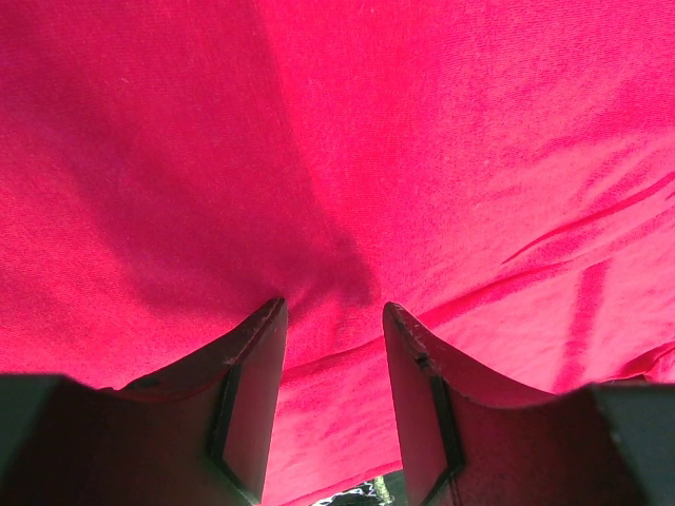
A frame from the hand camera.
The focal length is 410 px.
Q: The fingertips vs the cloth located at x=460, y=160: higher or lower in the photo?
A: Lower.
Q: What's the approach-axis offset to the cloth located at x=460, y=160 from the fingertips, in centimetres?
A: 3.5 cm.
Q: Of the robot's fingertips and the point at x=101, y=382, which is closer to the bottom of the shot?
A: The point at x=101, y=382.
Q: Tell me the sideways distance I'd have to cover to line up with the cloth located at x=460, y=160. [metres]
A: 0.043 m to the right.
